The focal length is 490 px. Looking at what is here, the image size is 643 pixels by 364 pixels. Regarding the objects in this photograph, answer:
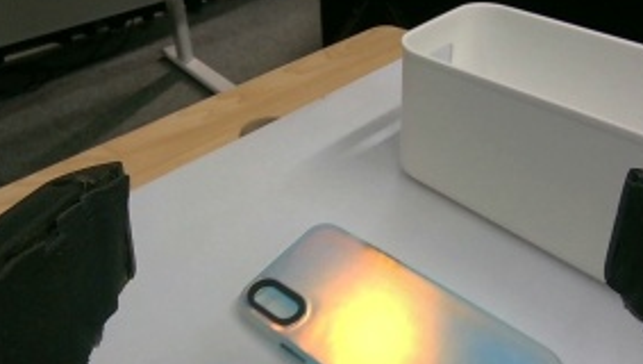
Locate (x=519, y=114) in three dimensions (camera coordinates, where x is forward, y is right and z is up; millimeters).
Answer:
(239, 96, 33)

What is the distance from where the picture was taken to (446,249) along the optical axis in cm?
28.2

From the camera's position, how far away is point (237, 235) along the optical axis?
292 mm

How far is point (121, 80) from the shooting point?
1735mm

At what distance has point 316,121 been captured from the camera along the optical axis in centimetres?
38.5

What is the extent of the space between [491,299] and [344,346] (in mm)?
84

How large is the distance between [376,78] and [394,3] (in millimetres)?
1015

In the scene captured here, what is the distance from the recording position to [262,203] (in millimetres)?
313

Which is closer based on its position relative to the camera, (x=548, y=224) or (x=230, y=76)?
(x=548, y=224)

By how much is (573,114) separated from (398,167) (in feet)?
0.446

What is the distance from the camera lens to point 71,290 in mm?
72

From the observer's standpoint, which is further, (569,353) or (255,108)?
(255,108)

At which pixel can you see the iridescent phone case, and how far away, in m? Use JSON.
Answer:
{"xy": [403, 331], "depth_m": 0.235}

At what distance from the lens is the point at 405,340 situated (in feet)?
0.761

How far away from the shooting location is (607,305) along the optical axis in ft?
0.823

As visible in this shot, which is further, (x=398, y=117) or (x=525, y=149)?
(x=398, y=117)

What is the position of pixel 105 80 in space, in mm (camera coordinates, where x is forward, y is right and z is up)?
(1734, -768, 360)

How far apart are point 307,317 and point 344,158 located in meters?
0.137
